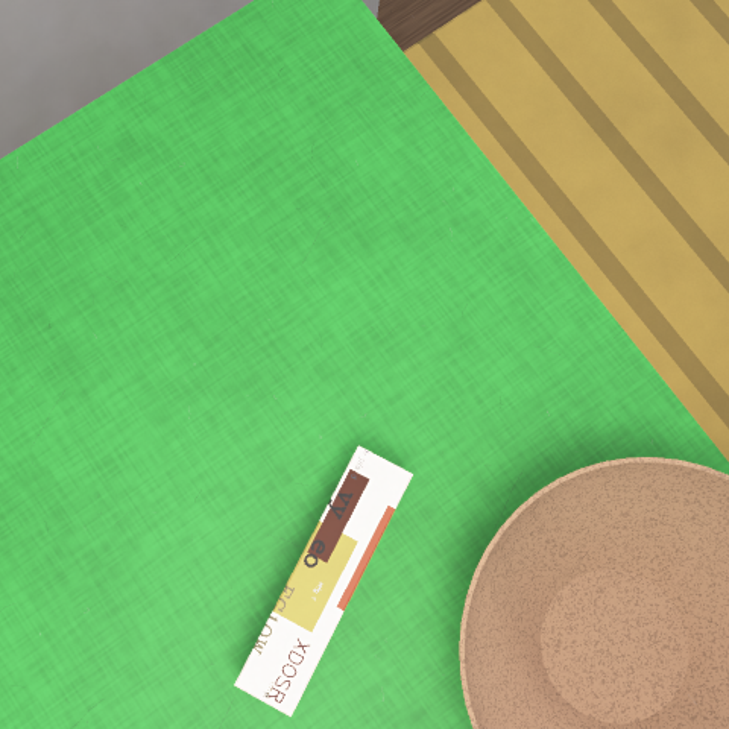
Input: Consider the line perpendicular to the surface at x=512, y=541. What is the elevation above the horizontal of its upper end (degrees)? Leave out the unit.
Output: 32
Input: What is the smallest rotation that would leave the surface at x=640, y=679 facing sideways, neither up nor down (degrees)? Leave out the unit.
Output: 90
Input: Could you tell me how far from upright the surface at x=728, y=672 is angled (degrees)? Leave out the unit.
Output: 46
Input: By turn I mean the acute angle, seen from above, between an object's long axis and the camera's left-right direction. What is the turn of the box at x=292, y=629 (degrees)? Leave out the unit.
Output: 63
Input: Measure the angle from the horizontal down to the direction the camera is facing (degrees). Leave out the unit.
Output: 78
